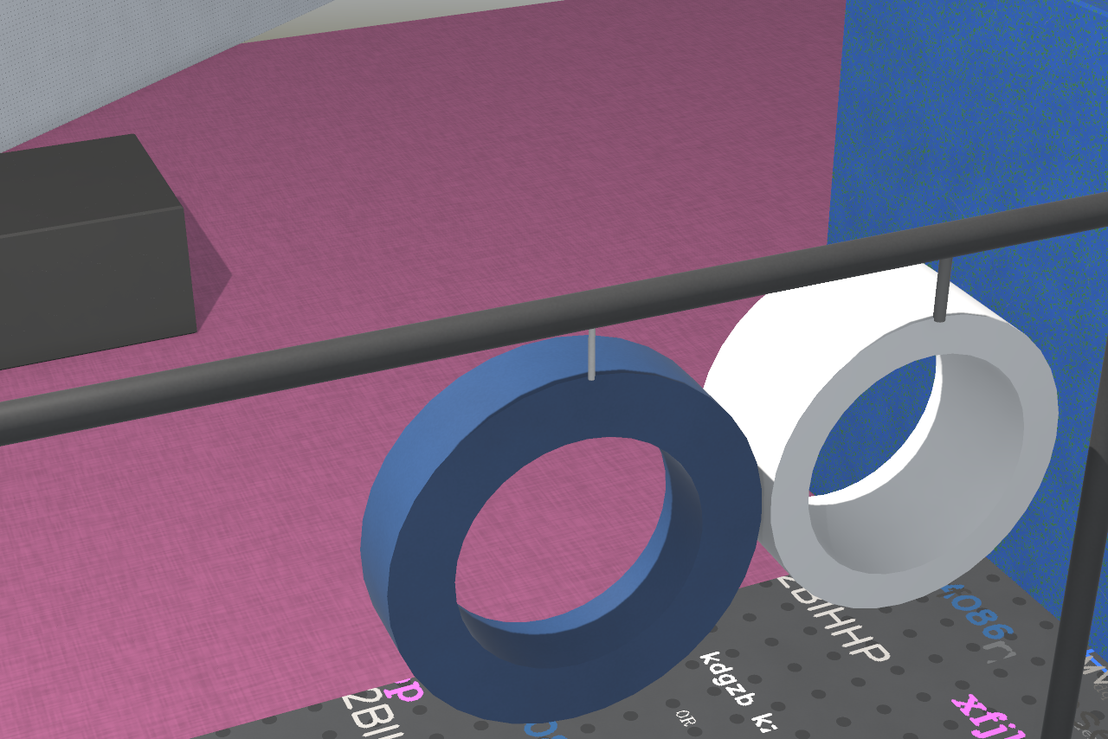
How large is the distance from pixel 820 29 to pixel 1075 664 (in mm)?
4252

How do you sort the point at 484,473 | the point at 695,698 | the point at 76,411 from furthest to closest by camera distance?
the point at 695,698 > the point at 484,473 > the point at 76,411

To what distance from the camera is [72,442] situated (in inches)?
112.21

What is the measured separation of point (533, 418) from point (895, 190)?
193.2 cm

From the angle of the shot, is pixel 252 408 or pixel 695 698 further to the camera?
pixel 252 408

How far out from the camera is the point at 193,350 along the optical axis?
3127mm

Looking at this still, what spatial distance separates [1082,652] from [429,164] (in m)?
3.35

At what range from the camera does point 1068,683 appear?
23.85 inches

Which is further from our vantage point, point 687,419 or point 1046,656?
point 1046,656

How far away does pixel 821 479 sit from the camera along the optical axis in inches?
105.31

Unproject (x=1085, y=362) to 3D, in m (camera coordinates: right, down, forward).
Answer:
(0.610, -0.008, 2.044)

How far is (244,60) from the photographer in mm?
4493

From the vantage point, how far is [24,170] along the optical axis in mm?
3202

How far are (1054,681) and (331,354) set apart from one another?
0.30m

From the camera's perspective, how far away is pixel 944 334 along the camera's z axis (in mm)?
518

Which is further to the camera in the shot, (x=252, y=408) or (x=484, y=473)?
(x=252, y=408)

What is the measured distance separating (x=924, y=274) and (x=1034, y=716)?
0.33 m

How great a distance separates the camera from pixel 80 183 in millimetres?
3153

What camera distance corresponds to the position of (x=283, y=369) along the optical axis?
43.1cm

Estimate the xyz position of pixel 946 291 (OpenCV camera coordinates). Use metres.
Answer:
(0.112, -0.022, 0.508)

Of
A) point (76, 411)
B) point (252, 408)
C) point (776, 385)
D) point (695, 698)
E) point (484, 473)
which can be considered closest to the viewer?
point (76, 411)

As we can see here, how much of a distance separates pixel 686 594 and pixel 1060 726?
0.17 m

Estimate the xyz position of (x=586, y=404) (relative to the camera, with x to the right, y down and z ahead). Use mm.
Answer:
(9, 9, 478)
